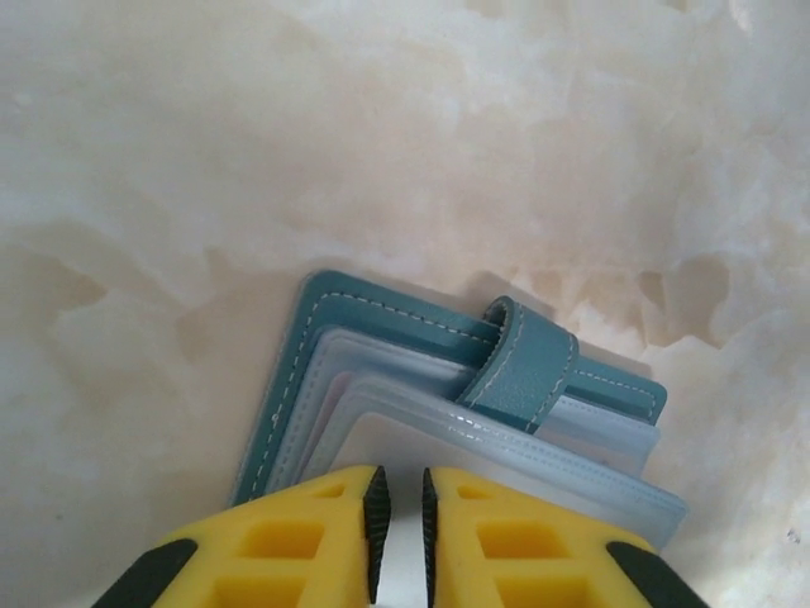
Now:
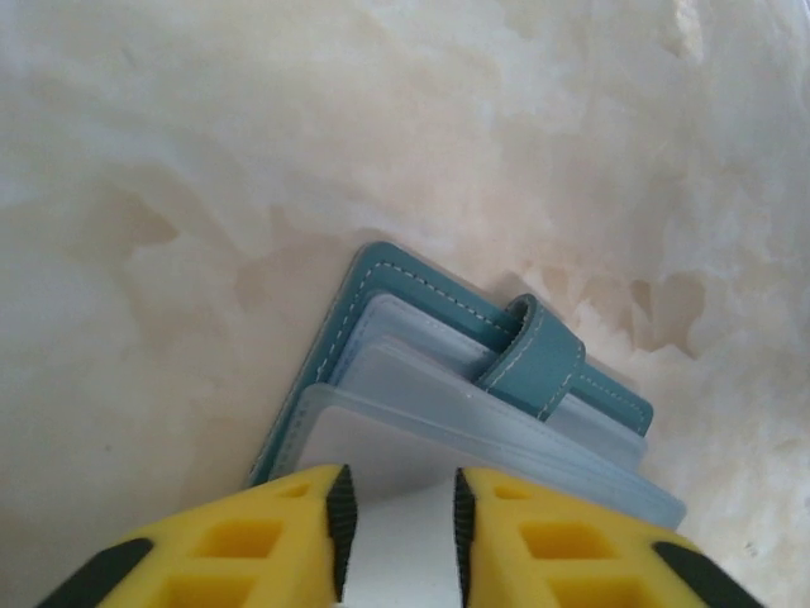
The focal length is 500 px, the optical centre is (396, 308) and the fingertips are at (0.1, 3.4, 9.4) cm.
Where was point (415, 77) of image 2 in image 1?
[360, 84]
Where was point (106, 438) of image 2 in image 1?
[57, 507]
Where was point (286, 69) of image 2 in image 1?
[203, 96]
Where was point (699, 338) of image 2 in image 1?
[723, 325]
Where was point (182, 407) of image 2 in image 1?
[135, 467]
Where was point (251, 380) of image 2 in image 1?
[206, 432]
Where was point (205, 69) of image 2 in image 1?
[109, 109]
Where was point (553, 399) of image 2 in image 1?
[543, 408]
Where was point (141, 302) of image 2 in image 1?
[74, 367]
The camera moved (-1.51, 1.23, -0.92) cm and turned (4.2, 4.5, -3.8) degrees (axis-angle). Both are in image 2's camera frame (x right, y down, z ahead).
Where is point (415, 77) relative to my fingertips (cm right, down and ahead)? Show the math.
Same point in image 1: (360, 84)
Lens distortion: small
With the camera's turn undone = (360, 84) rotated by (-4.2, -4.5, 3.8) degrees = (335, 122)
Shift in x = 335 - 415 = -80 px
Pixels from centre = 335 - 396 = -61 px
Depth = (focal length · move right - pixels from centre · move ahead) / shift = (500 · (-1.51) - (-61) · (-0.92)) / (-80) = (-755 - 56.12) / (-80) = -811.12 / (-80) = 10.1 cm
Right of the camera = (x - centre x) · depth / focal length = (415 - 396) · 10.1 / 500 = 0.4 cm
Down from the camera = (y - centre y) · depth / focal length = (77 - 308) · 10.1 / 500 = -4.7 cm
Offset = (right, down, depth) - fingertips = (0.4, -4.7, 10.1) - (0.1, 3.4, 9.4) = (0.3, -8.1, 0.7) cm
Between the fingers? no
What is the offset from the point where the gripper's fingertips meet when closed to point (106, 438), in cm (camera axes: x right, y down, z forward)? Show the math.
Same point in image 1: (57, 507)
Lens distortion: small
With the camera's turn undone = (57, 507) rotated by (-4.2, -4.5, 3.8) degrees = (-32, 538)
Shift in x = -32 - 106 = -138 px
Pixels from centre = -32 - 396 = -428 px
Depth = (focal length · move right - pixels from centre · move ahead) / shift = (500 · (-1.51) - (-428) · (-0.92)) / (-138) = (-755 - 393.76) / (-138) = -1148.76 / (-138) = 8.3 cm
Right of the camera = (x - centre x) · depth / focal length = (106 - 396) · 8.3 / 500 = -4.8 cm
Down from the camera = (y - centre y) · depth / focal length = (438 - 308) · 8.3 / 500 = 2.2 cm
Offset = (right, down, depth) - fingertips = (-4.8, 2.2, 8.3) - (0.1, 3.4, 9.4) = (-4.9, -1.2, -1.1) cm
Between the fingers? maybe
